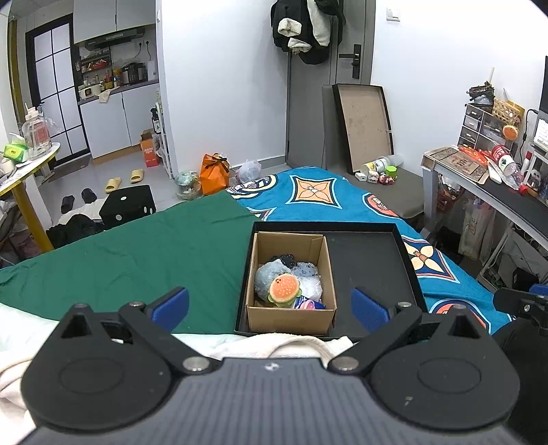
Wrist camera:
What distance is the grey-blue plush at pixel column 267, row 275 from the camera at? roughly 0.475 m
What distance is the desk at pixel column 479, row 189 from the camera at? roughly 0.490 m
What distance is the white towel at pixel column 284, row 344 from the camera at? roughly 0.373 m
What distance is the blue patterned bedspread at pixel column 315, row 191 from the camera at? roughly 0.883 m
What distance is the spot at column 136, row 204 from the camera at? roughly 1.251 m
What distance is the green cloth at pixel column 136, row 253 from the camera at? roughly 0.655 m
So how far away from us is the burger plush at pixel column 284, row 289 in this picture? roughly 0.436 m
